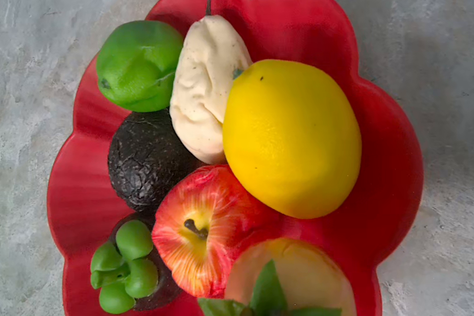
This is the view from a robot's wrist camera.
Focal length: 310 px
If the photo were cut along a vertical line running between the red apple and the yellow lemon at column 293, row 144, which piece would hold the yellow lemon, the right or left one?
Right
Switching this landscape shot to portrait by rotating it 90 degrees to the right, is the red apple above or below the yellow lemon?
Above
